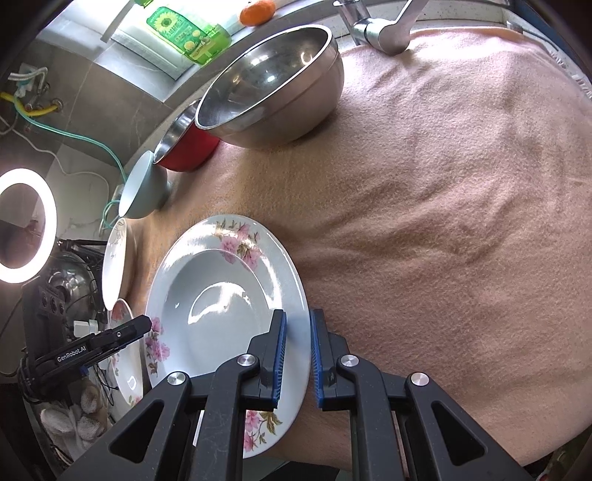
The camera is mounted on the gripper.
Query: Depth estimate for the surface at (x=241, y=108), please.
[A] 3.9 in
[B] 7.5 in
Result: B
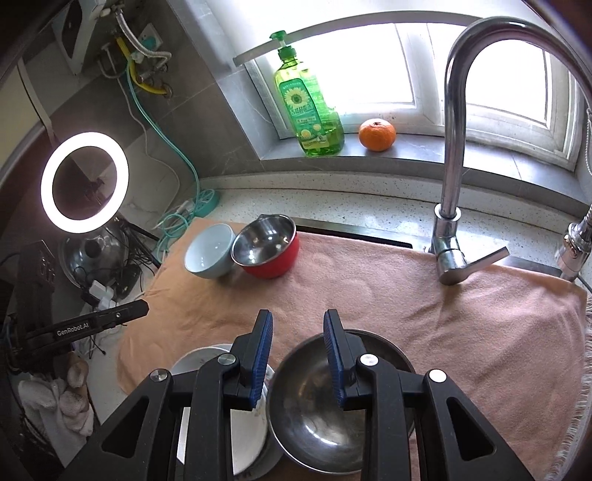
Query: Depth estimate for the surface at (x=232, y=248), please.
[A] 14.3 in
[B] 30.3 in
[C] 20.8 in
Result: A
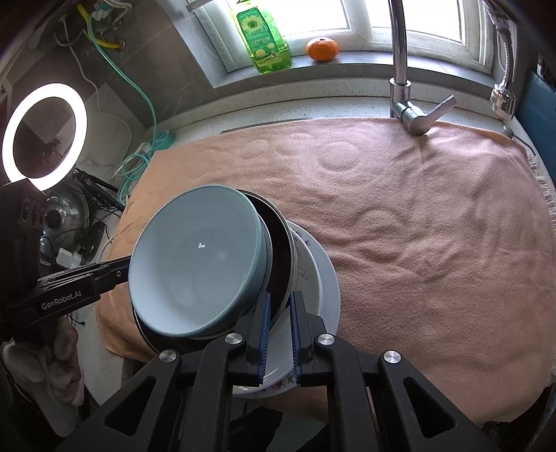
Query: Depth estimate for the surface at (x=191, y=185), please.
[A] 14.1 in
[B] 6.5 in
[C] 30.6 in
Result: A
